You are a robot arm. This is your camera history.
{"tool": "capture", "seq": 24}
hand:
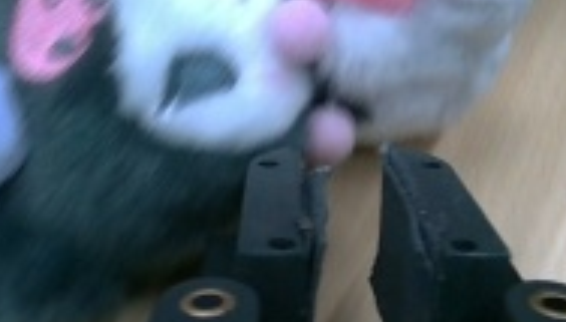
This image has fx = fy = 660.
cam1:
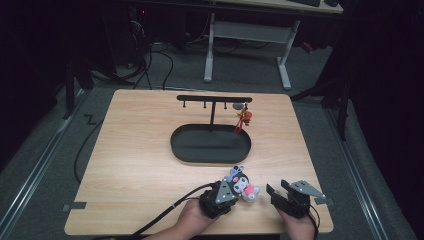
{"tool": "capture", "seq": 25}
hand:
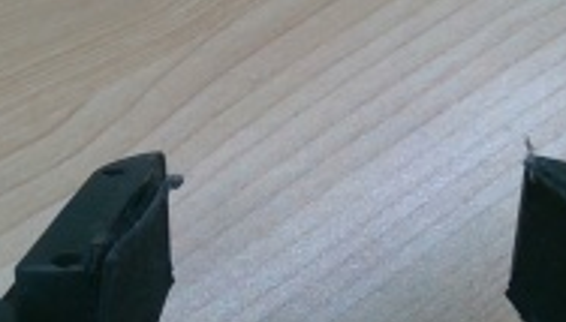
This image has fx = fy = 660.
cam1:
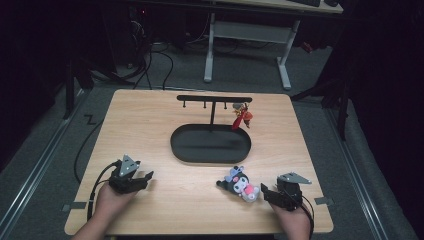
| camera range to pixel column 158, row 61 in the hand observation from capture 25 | 162 millimeters |
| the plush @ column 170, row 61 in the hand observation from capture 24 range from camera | 104 millimeters |
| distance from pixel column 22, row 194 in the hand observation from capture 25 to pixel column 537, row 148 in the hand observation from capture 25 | 112 millimeters |
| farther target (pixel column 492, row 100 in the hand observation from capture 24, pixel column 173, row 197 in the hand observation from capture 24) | Pixel column 492, row 100 in the hand observation from capture 24 |
